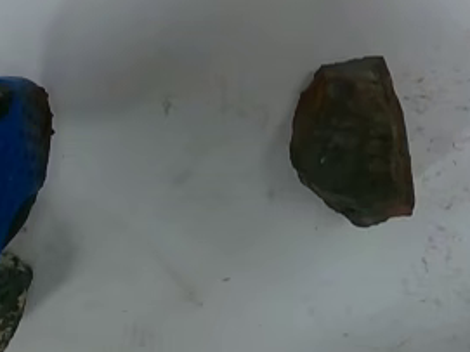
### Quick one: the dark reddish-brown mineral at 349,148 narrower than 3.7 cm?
yes

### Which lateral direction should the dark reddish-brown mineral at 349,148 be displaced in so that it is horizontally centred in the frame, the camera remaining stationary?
left

